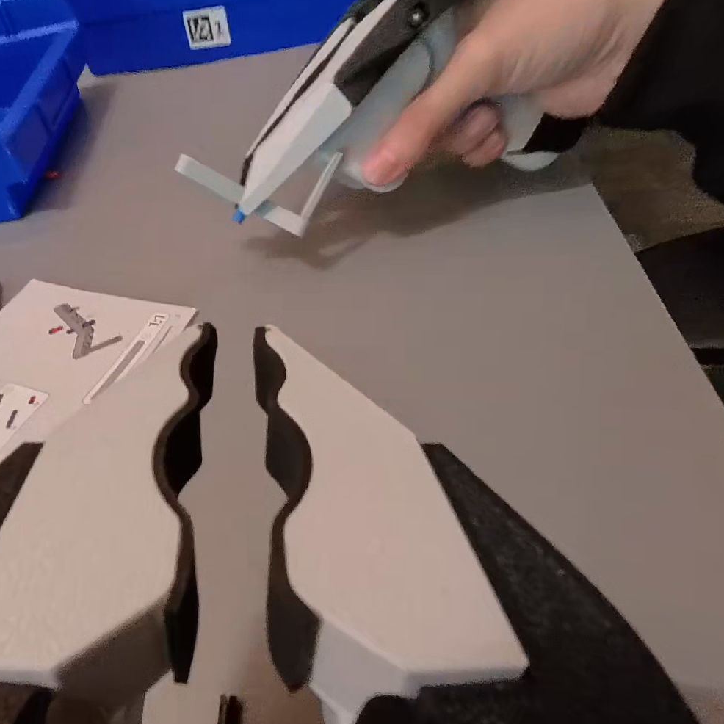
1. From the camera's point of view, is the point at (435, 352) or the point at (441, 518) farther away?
the point at (435, 352)
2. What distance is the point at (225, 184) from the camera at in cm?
approximately 26.6 centimeters
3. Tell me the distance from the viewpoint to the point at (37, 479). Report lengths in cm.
approximately 8.0 centimeters
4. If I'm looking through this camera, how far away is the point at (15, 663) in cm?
approximately 5.6 centimeters
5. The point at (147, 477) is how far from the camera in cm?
approximately 8.3 centimeters
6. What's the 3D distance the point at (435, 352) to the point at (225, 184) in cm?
approximately 12.0 centimeters
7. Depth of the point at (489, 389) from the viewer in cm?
approximately 24.0 centimeters
